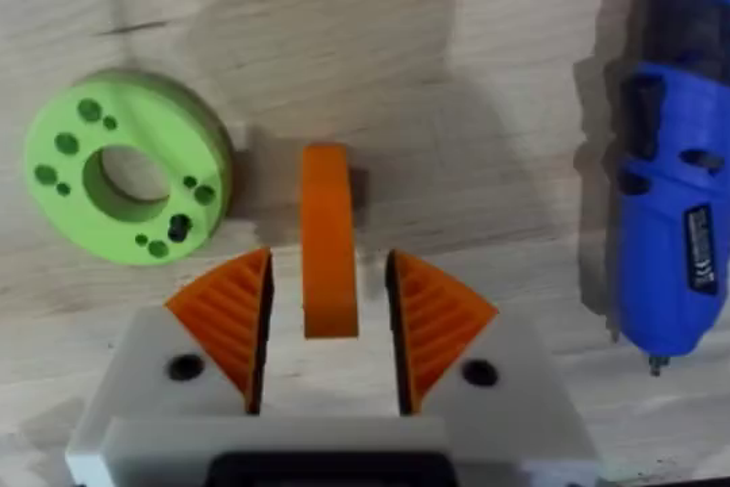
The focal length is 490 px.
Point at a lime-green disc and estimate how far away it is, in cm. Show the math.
Position in the image: (129, 110)
Edge pixels: (26, 169), (230, 169)
Span in pixels = 230 - 26 = 204 px
Actual span: about 8.8 cm
Depth = focal length * actual span / span in pixels = 490 * 8.8 / 204 = 21.1 cm
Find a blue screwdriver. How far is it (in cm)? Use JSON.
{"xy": [682, 177], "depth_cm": 20.0}
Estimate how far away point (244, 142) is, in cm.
23.1
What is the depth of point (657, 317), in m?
0.23
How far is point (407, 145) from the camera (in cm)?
23.3
